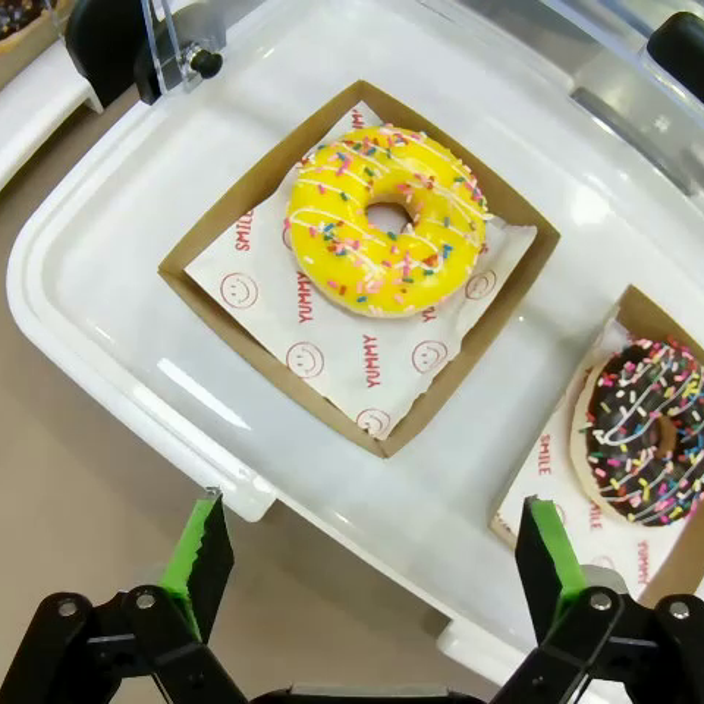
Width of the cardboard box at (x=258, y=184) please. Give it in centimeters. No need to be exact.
I'd put it at 14 cm.

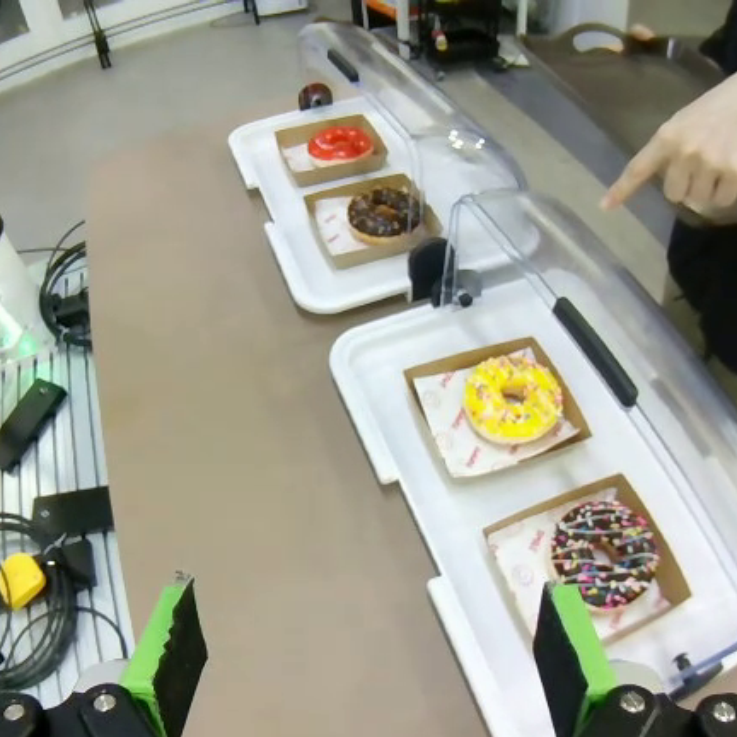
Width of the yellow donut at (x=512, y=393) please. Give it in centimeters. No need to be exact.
I'd put it at 9 cm.

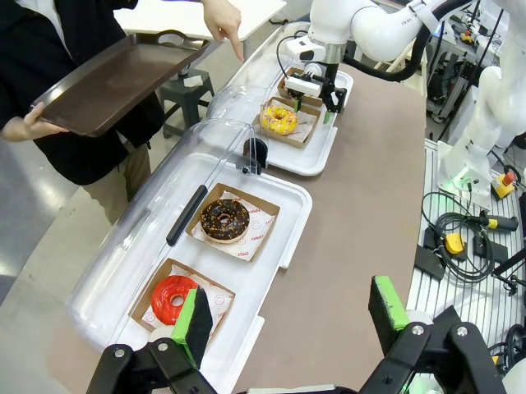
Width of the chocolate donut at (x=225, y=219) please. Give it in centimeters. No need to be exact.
I'd put it at 9 cm.

